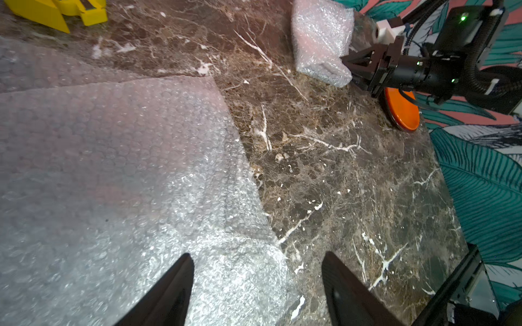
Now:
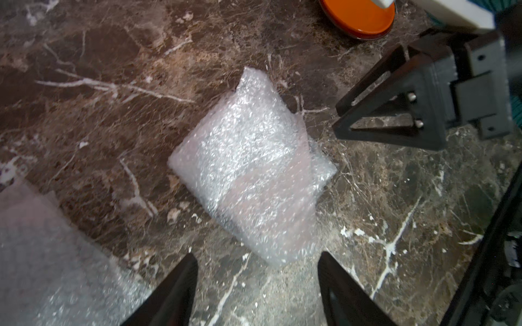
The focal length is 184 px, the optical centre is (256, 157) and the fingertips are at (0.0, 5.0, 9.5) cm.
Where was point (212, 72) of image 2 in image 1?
[320, 91]
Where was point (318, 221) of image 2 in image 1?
[352, 218]
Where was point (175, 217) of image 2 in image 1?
[279, 159]
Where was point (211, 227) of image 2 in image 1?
[296, 179]
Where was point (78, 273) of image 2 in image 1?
[224, 154]
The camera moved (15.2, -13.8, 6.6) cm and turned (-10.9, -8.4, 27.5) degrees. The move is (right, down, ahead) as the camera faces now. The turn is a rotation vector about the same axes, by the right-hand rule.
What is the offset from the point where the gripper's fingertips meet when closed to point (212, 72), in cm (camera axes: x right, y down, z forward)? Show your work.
In image 1: (320, 91)
Lens distortion: small
Without the rotation = (320, 91) rotated by (10.9, 8.4, -27.5) degrees = (306, 10)
Shift in x = 306 − 212 = 94 px
Pixels from centre = 306 − 256 = 50 px
Depth = (focal length × move right − pixels from centre × move ahead) ÷ shift = (184 × 15.2 − 50 × 6.6) ÷ 94 = (2796.8 − 330) ÷ 94 = 2466.8 ÷ 94 = 26.2 cm
Right of the camera ≈ -6.3 cm
Down from the camera ≈ -11.4 cm
Offset = (right, down, depth) − fingertips = (-6.3, -11.4, 26.2) − (0.0, 5.0, 9.5) = (-6.3, -16.4, 16.7) cm
Between the fingers? no
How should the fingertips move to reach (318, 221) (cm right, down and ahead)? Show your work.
In image 1: (352, 218)
Lens distortion: small
Without the rotation = (352, 218) rotated by (10.9, 8.4, -27.5) degrees = (397, 125)
Shift in y = 125 − 221 = -96 px
Pixels from centre = 125 − 157 = -32 px
Depth = (focal length × move down − pixels from centre × move ahead) ÷ shift = (184 × (-13.8) − (-32) × 6.6) ÷ (-96) = (-2539.2 − (-211.2)) ÷ (-96) = -2328 ÷ (-96) = 24.2 cm
Right of the camera ≈ 8.2 cm
Down from the camera ≈ 7.9 cm
Offset = (right, down, depth) − fingertips = (8.2, 7.9, 24.2) − (0.0, 5.0, 9.5) = (8.2, 2.9, 14.7) cm
Between the fingers? no
